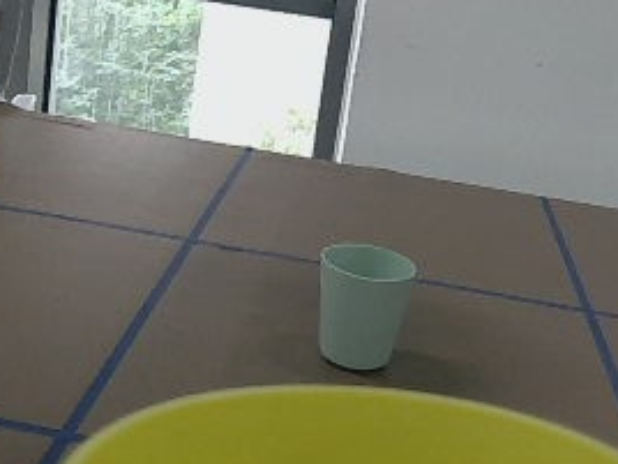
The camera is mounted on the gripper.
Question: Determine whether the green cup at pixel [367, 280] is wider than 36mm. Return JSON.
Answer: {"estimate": true}

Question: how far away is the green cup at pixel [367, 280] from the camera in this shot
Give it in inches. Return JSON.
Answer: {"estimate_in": 32.2}

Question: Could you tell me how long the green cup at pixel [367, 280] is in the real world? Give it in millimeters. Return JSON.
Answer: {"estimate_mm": 103}

